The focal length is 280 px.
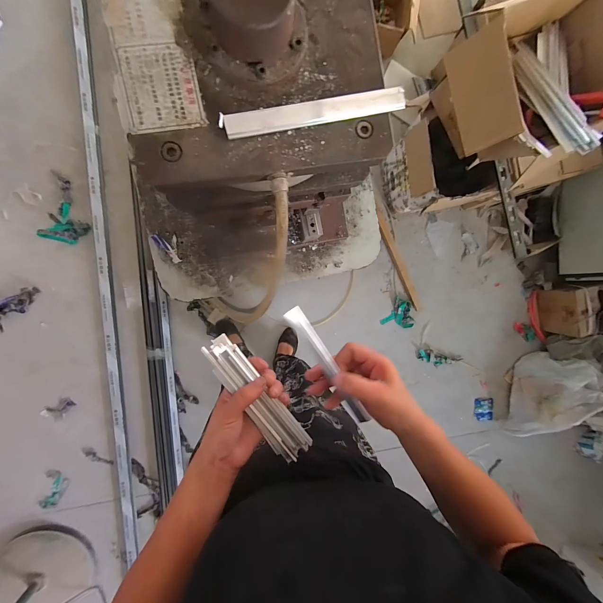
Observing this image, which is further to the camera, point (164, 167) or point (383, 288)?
point (383, 288)

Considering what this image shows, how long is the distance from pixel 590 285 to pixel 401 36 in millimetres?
1533

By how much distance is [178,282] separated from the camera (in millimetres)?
492

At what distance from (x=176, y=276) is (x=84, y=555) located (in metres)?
1.74

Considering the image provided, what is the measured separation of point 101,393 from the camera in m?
1.31

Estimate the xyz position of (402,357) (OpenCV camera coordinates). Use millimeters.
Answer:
(546, 303, 1500)

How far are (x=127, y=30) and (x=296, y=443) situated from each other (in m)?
0.45

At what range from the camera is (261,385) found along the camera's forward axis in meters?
0.35

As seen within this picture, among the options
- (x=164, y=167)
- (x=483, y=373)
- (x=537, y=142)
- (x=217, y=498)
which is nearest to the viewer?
(x=164, y=167)

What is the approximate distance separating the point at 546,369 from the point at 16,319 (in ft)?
8.52

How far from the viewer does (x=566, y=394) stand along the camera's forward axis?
140.3 cm

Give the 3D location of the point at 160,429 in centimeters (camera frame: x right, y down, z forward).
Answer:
(-65.5, 59.1, 128.8)

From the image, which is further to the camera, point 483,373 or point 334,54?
point 483,373

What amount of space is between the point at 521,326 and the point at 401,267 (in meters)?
0.84

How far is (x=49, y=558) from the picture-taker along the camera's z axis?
1.31 metres

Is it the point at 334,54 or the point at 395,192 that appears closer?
the point at 334,54

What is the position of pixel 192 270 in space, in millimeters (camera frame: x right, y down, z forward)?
(-194, -56, 497)

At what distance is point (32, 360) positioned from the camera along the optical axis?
126.1cm

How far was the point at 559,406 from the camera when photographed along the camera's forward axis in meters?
1.42

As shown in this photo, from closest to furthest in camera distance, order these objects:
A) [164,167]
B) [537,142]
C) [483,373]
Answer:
[164,167] → [537,142] → [483,373]

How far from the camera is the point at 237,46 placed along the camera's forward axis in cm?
21.9

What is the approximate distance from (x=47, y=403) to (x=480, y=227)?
2351mm

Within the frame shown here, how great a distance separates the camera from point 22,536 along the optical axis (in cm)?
130.5
